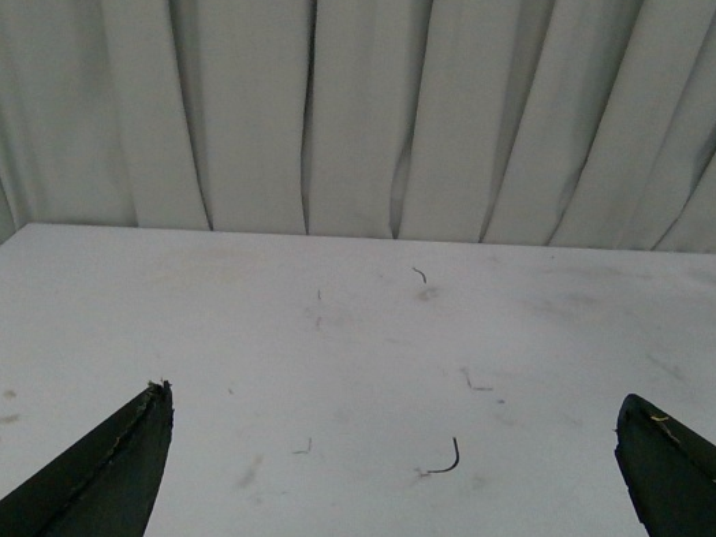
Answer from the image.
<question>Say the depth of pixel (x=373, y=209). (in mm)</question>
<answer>The depth is 683 mm.</answer>
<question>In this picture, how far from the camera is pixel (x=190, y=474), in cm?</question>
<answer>I'd estimate 38.8 cm.</answer>
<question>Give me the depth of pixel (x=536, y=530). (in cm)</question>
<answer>36.7 cm or so.</answer>
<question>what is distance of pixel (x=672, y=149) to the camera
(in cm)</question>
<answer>Roughly 62.3 cm.</answer>
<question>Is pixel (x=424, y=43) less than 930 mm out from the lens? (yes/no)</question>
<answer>Yes</answer>
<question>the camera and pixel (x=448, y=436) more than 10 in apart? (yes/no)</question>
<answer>Yes</answer>
